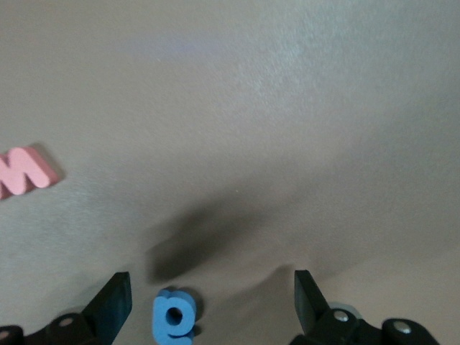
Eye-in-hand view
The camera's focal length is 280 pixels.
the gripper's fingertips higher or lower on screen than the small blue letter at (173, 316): higher
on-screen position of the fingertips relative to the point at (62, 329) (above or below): above
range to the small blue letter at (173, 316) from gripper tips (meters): 0.034
